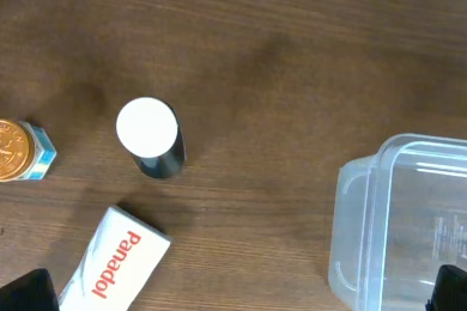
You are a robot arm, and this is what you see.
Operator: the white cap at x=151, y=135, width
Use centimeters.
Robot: Approx. 3.0 cm.
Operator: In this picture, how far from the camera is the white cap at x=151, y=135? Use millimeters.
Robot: Approx. 198 mm.
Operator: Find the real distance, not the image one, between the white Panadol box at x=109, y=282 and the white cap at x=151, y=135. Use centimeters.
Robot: Approx. 12.5 cm.
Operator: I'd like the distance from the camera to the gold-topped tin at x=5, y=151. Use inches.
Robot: Approx. 9.6 in.
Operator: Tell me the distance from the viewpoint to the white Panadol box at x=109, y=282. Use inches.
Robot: Approx. 10.3 in.
